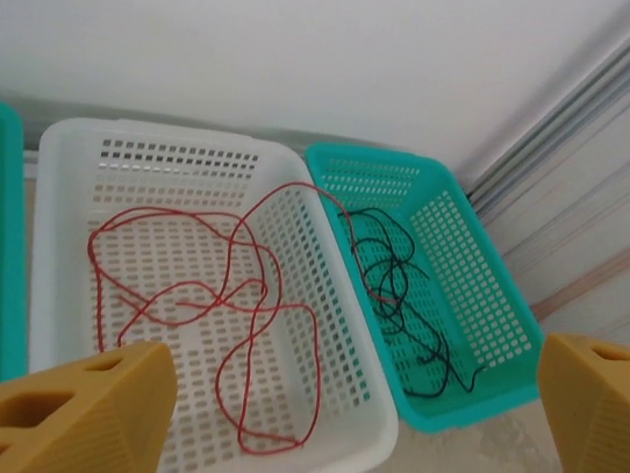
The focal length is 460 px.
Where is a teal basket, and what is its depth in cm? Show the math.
Position in the image: (467, 298)
Edge pixels: (389, 151), (486, 417)
Size in the image = √((486 - 389)² + (417 - 151)²) = 283 px
Real size ≈ 35.8 cm
Distance = focal length · real size / size in the image = 460 · 35.8 / 283 = 58.2 cm
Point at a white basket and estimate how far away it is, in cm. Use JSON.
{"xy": [101, 167], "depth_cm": 45.1}
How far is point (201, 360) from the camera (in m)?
0.434
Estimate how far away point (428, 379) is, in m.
0.562
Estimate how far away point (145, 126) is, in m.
0.454
